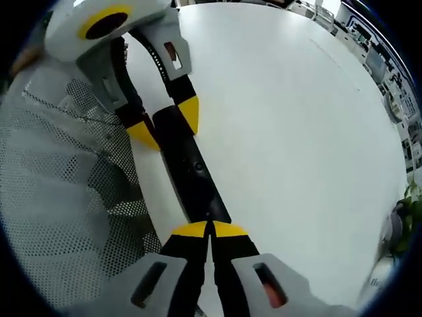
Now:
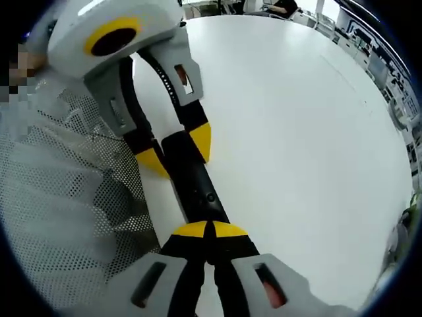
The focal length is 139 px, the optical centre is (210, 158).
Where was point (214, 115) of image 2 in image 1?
[205, 92]
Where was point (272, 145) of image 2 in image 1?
[262, 121]
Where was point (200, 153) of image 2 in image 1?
[189, 125]
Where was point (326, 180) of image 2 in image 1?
[318, 159]
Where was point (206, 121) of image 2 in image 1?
[194, 95]
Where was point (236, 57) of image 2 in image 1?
[229, 41]
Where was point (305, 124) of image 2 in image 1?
[296, 104]
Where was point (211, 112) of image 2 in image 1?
[202, 90]
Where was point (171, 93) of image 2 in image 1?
[160, 69]
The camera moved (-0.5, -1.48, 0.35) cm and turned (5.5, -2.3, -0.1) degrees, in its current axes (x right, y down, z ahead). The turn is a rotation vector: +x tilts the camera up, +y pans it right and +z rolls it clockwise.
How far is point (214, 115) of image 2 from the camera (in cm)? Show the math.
In image 1: (205, 92)
Lens distortion: too large to triangulate
Depth ≈ 18.4 cm
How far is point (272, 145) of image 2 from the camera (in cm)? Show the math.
In image 1: (262, 121)
Lens distortion: too large to triangulate
Depth ≈ 16.2 cm
